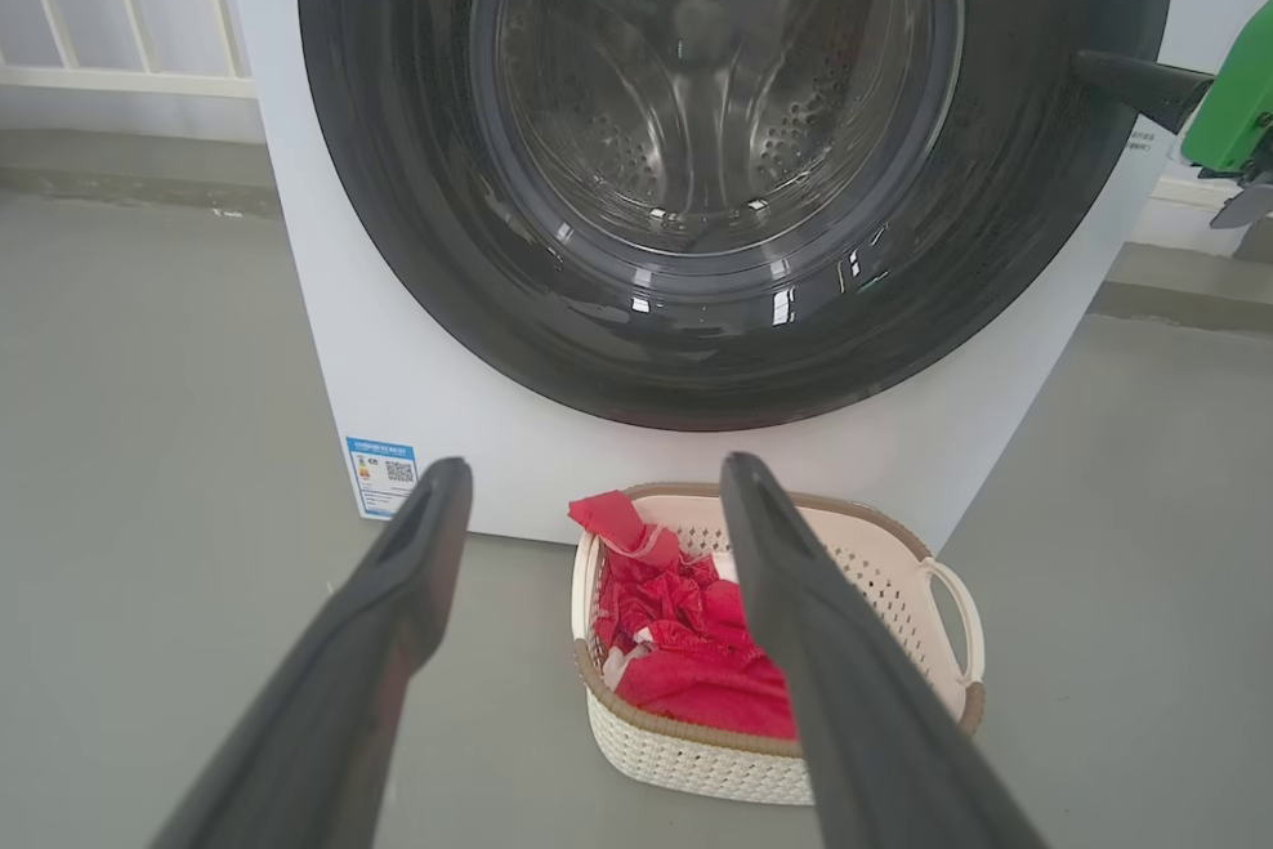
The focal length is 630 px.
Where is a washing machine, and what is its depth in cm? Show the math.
Pixel: (713, 174)
Edge pixels: (290, 235), (1126, 235)
Span in pixels = 1126 - 290 = 836 px
Physical span ≈ 59.6 cm
Distance = focal length · physical span / span in pixels = 630 · 59.6 / 836 = 44.9 cm
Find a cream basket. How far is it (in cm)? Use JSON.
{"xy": [673, 754], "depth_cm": 43.7}
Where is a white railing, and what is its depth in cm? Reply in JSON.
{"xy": [191, 84], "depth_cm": 128.4}
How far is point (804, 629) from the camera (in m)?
0.071
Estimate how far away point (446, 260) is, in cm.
44.4
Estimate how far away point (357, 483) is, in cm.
65.7
